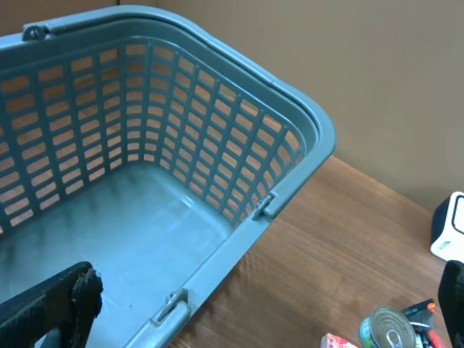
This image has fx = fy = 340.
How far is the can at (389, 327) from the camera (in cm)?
50.3
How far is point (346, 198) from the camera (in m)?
0.709
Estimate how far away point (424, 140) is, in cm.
69.8
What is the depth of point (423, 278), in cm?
62.3
